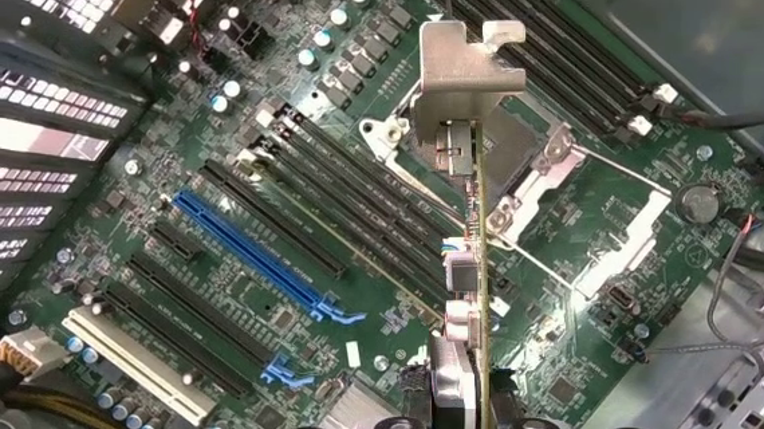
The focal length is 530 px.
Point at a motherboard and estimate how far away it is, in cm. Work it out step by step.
Pixel: (243, 284)
Opposite edges: (169, 61), (588, 414)
Apparent size = √((588 - 169)² + (414 - 61)²) = 548 px
Actual size ≈ 28.9 cm
Distance = focal length · actual size / apparent size = 530 · 28.9 / 548 = 28.0 cm
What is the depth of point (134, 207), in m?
0.273
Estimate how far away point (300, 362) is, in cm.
28.0
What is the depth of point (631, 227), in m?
0.234
